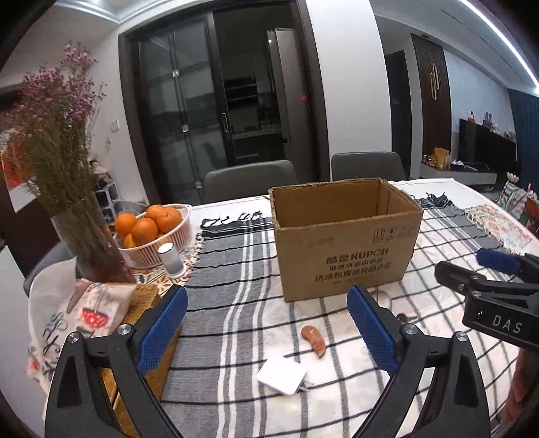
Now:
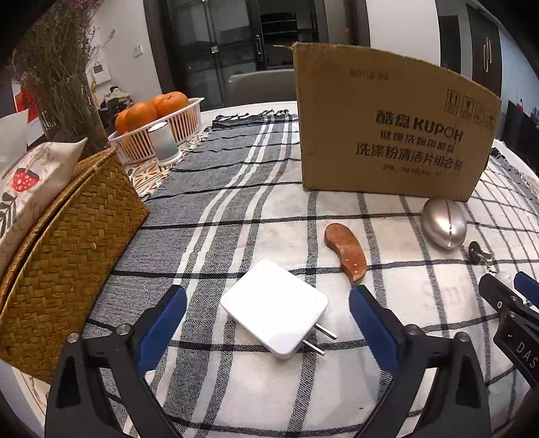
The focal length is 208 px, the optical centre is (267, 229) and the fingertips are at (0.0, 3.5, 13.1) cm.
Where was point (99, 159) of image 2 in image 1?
[149, 297]
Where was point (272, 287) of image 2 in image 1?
[279, 367]
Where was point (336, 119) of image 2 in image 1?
[301, 267]
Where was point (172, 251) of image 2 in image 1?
[212, 352]
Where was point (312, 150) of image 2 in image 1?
[288, 284]
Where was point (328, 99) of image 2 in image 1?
[296, 259]
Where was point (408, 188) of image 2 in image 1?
[352, 287]
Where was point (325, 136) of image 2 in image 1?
[295, 277]
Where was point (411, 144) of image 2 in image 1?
[350, 267]
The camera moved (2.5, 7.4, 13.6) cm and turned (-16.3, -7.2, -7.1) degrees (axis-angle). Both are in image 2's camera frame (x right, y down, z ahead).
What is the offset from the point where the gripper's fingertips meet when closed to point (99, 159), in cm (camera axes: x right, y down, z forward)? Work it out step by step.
In image 1: (149, 297)
Lens distortion: too large to triangulate
Depth: about 14.7 cm
Right of the camera: about -16.6 cm
Down from the camera: about -6.9 cm
Offset = (right, down, depth) - fingertips = (-16.6, -6.9, 14.7) - (0.0, 3.5, 13.1) = (-16.6, -10.4, 1.6) cm
Would closing now pinch that exact spot? no
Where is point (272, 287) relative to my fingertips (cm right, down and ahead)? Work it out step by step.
In image 1: (279, 367)
Lens distortion: too large to triangulate
Depth: about 12.0 cm
Right of the camera: about 0.3 cm
Down from the camera: about 3.5 cm
Offset = (right, down, depth) - fingertips = (0.3, 3.5, 12.0) - (0.0, 3.5, 13.1) = (0.3, 0.0, -1.1) cm
Would closing now pinch that exact spot? yes
